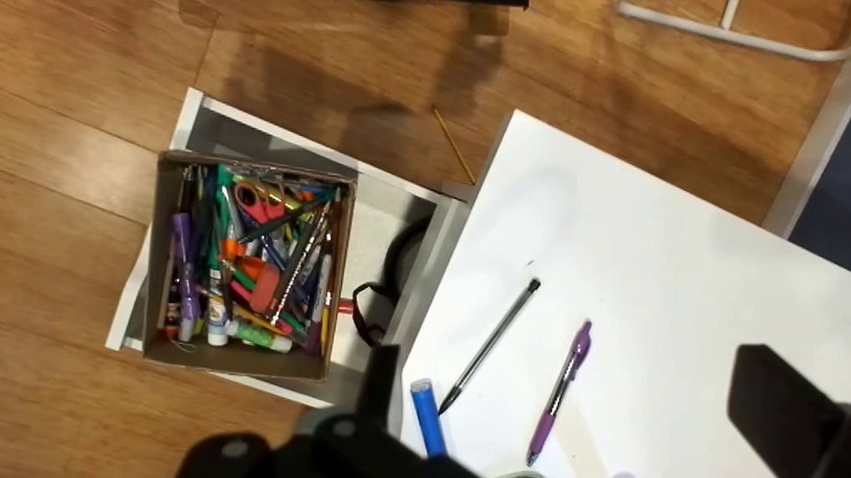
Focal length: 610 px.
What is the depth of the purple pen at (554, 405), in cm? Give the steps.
Actual size ≈ 14.2 cm
Opposite edges: (529, 465), (590, 322)
Apparent size = √((590 - 529)² + (465 - 322)²) = 155 px
Distance from the camera = focal length × actual size / apparent size = 610 × 14.2 / 155 = 55.9 cm
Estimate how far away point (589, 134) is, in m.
1.26
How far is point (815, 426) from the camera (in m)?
0.12
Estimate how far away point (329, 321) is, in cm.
73.8
